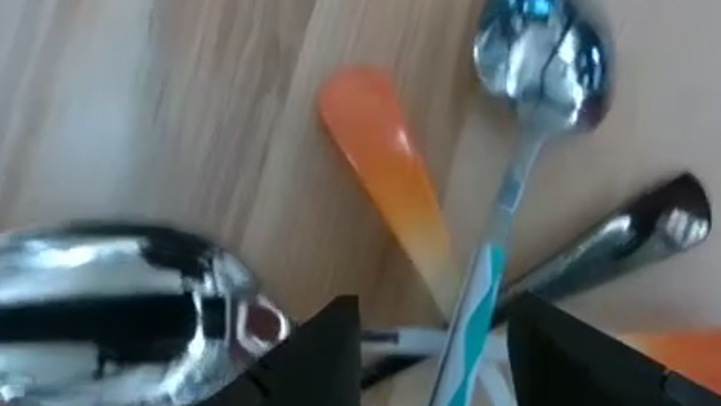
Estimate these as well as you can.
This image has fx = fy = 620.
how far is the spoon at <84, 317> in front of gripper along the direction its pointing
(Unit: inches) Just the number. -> 0.3
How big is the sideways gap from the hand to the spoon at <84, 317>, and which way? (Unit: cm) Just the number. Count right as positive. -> -6.7
